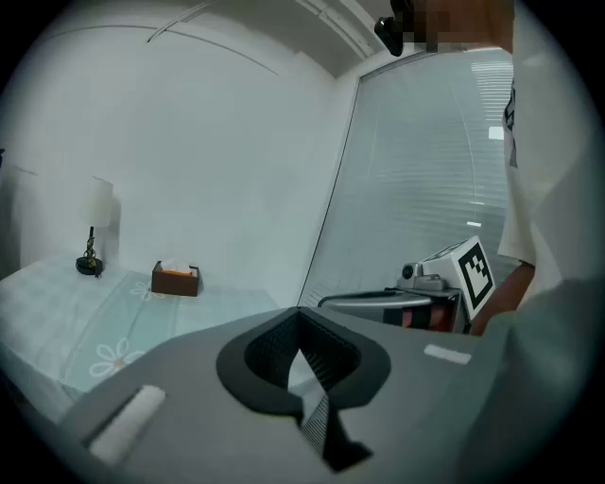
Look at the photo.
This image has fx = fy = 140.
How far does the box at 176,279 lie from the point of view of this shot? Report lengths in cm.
The distance from the camera to the box at 176,279 is 46 centimeters.
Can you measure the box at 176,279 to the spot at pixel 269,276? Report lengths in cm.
The box at 176,279 and the spot at pixel 269,276 are 52 centimeters apart.
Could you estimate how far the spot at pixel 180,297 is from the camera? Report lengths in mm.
In camera coordinates, the spot at pixel 180,297 has a depth of 469 millimeters.
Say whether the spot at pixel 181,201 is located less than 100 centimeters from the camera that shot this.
Yes.
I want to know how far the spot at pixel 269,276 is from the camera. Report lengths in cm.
Seen from the camera, the spot at pixel 269,276 lies at a depth of 87 centimeters.
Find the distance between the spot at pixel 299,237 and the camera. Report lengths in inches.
The spot at pixel 299,237 appears at a camera distance of 29 inches.
